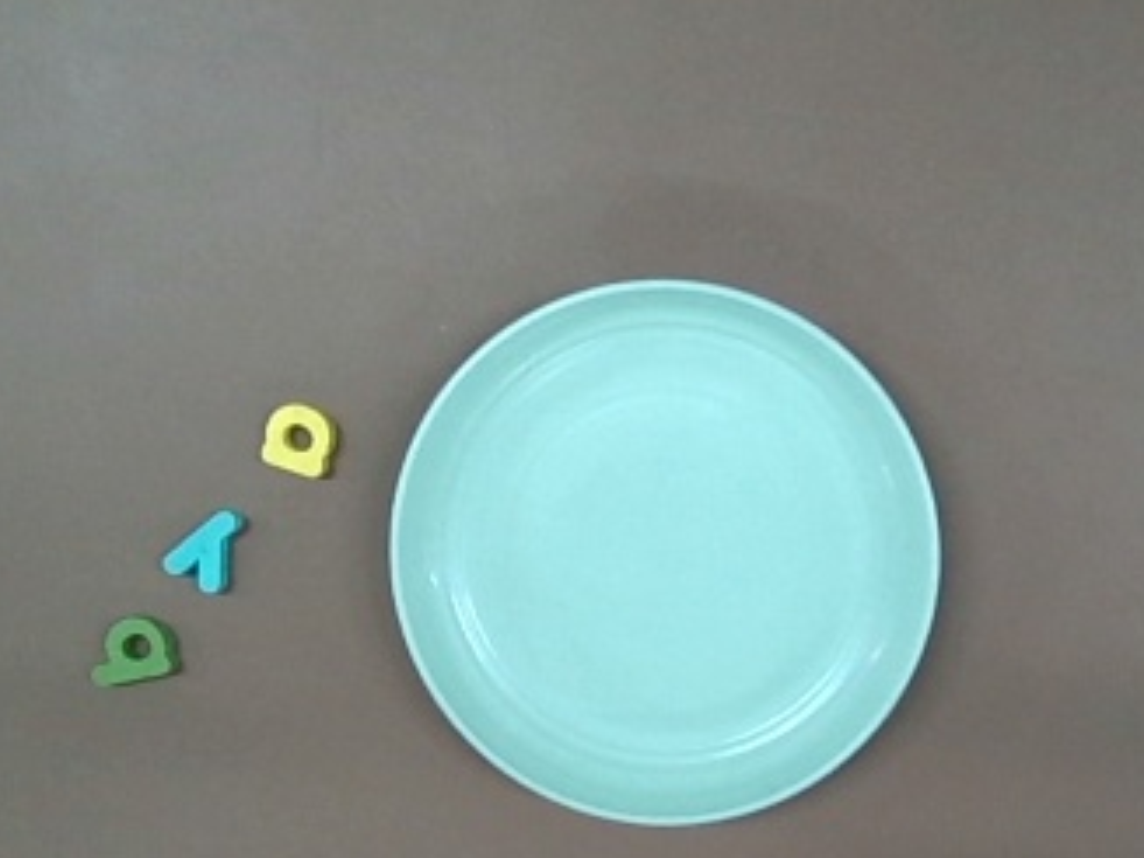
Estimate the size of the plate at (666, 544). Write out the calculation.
Physical size ≈ 19.7 cm
Opposite edges: (393, 553), (939, 553)
Size in the image = 939 - 393 = 546 px
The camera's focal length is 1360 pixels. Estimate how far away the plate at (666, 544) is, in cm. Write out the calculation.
Distance from the camera = focal length * physical size / size in the image = 1360 * 19.7 / 546 = 49.1 cm
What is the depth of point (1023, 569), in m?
0.508
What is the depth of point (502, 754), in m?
0.511
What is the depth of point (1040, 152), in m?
0.480
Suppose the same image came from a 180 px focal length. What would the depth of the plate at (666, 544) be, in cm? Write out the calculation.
Distance from the camera = focal length * physical size / size in the image = 180 * 19.7 / 546 = 6.5 cm
